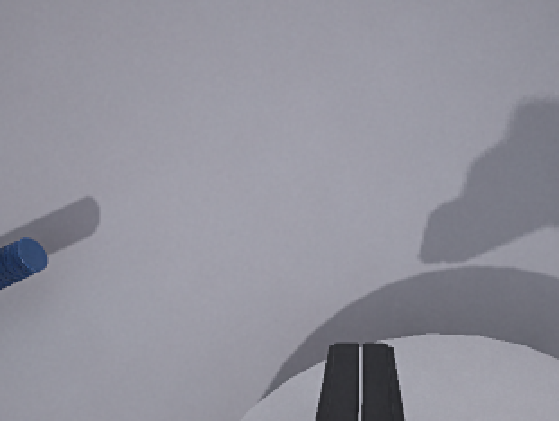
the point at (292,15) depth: 6 inches
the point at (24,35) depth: 7 inches
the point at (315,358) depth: 6 inches
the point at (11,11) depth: 7 inches
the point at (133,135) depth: 7 inches
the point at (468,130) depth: 6 inches
